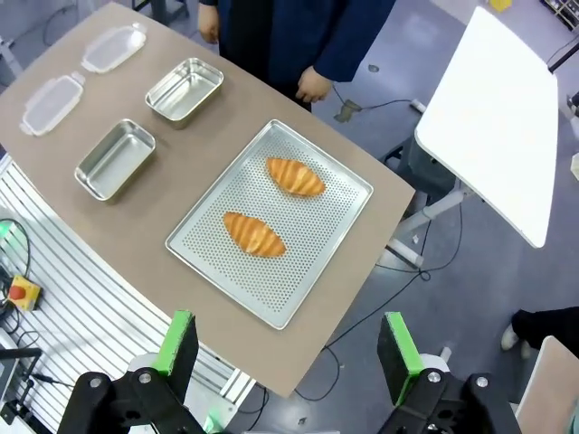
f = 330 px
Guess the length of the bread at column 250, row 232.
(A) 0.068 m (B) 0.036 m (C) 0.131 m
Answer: (C) 0.131 m
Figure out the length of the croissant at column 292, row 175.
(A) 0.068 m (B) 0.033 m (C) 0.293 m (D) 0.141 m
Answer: (D) 0.141 m
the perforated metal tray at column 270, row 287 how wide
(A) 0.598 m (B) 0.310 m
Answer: (B) 0.310 m
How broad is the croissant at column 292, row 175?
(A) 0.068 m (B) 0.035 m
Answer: (A) 0.068 m
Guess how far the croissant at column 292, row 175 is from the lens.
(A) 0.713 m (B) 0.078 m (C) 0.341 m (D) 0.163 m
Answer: (A) 0.713 m
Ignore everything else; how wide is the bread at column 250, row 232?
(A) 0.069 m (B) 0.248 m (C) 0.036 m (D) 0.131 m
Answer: (A) 0.069 m
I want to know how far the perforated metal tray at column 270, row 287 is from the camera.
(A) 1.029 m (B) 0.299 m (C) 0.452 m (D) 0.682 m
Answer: (D) 0.682 m
